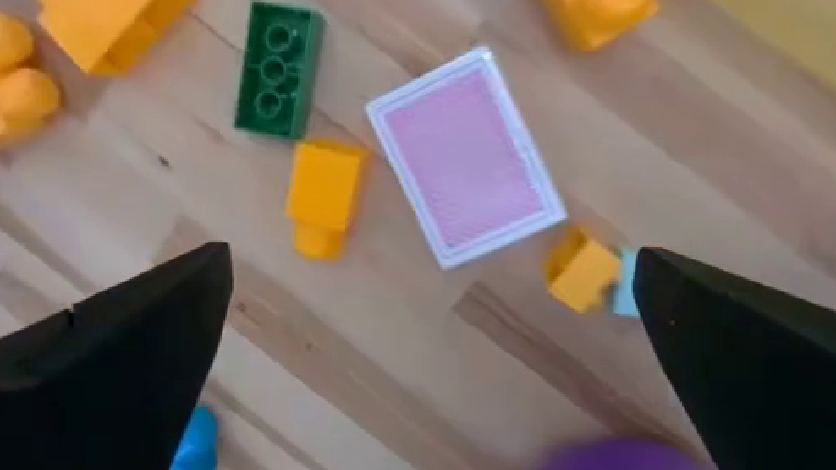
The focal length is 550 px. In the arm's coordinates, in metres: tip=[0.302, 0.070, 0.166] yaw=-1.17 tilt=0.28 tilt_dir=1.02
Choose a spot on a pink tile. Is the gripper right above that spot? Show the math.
Pink tile: pixel (467, 154)
Where the gripper would land: (461, 168)
Error right in the picture ~ 0.003 m
Error up in the picture ~ 0.006 m
Picture right, in the arm's axes = (cos(yaw), sin(yaw)) = (cos(-1.17), sin(-1.17)) = (0.390, -0.921)
Picture up, in the arm's axes = (-sin(yaw), cos(yaw)) = (0.921, 0.390)
Move = error right * picture right + error up * picture up = 0.003 * (0.390, -0.921) + 0.006 * (0.921, 0.390) = (0.007, 0.000) m
Target = tip + move = (0.302, 0.070) + (0.007, 0.000) = (0.309, 0.070) m
Distance to move = sqrt(0.007**2 + 0.000**2) = 0.007 m
Lined up (within 0.02 m)? 0.007 < 0.02, so yes
